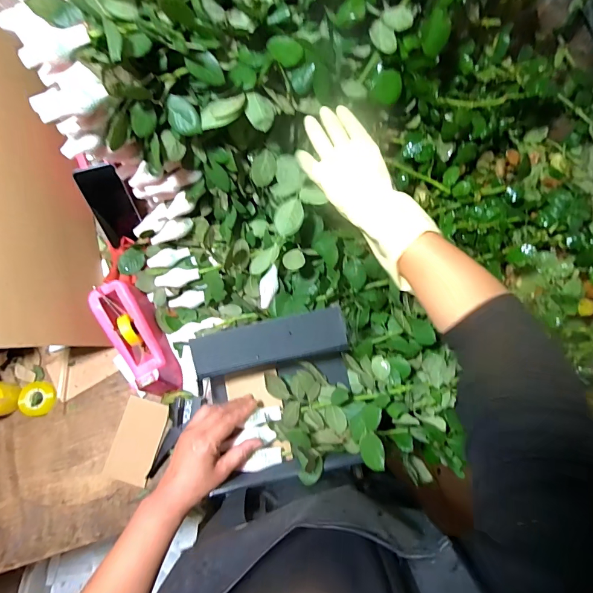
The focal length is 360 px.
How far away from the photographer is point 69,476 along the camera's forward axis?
634 mm

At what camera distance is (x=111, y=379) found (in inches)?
26.36

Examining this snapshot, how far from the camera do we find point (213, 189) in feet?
1.98

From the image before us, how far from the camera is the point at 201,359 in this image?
483 millimetres

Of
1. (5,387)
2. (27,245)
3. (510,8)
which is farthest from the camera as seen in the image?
(510,8)

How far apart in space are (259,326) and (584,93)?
2.704 feet

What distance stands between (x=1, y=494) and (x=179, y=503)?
1.407 feet

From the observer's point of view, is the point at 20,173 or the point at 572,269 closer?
the point at 20,173

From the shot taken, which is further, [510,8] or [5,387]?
[510,8]

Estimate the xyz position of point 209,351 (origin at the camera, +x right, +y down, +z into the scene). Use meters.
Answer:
(-0.117, 0.072, 0.485)

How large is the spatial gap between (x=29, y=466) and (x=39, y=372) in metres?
0.16

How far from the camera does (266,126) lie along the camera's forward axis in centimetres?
50.3

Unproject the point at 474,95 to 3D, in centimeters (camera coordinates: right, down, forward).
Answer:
(31.4, -35.6, 63.8)

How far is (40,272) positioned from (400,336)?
58.5 cm

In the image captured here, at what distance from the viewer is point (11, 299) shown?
516mm

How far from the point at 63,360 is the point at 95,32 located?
538 millimetres

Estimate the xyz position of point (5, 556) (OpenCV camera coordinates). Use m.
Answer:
(-0.497, 0.441, 0.614)

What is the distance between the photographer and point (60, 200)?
632 mm

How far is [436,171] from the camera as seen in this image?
0.66 m

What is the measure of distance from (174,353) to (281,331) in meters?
0.27

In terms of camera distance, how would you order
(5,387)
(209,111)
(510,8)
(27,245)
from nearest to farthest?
1. (209,111)
2. (27,245)
3. (5,387)
4. (510,8)

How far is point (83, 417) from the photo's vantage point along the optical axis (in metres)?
0.66

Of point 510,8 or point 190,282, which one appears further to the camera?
point 510,8
